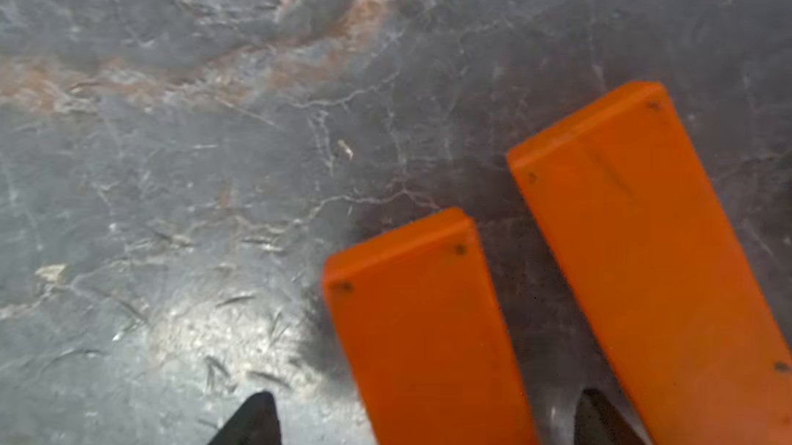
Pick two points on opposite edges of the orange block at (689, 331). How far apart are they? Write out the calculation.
Physical size ≈ 2.8 cm
Edges: (613, 368), (762, 297)
Size in pixels = √((762 - 613)² + (368 - 297)²) = 165 px
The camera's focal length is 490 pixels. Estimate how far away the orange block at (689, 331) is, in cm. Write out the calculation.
Distance = focal length × physical size / size in pixels = 490 × 2.8 / 165 = 8.3 cm
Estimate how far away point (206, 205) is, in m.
0.107
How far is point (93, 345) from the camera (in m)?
0.114
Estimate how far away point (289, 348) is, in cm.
11.1
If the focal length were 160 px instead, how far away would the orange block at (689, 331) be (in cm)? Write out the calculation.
Distance = focal length × physical size / size in pixels = 160 × 2.8 / 165 = 2.7 cm
